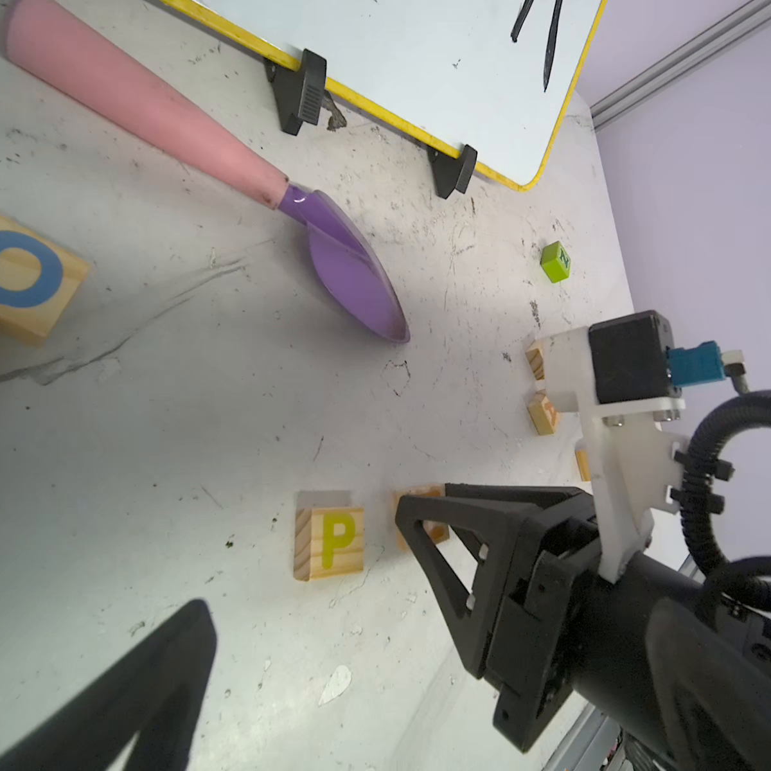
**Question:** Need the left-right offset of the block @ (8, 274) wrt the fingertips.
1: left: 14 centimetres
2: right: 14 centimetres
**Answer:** 1: left: 14 centimetres

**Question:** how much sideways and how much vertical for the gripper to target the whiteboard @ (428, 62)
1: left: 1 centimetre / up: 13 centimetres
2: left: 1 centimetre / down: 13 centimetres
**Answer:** 1: left: 1 centimetre / up: 13 centimetres

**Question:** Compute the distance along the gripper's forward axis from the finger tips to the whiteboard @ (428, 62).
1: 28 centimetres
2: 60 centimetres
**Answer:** 1: 28 centimetres

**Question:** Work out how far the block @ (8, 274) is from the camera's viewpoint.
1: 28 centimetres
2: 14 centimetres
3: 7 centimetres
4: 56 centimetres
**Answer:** 2: 14 centimetres

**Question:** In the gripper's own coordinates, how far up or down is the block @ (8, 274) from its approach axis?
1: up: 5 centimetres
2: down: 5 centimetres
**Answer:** 1: up: 5 centimetres

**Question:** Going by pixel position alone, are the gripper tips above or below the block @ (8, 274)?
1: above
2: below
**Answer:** 2: below

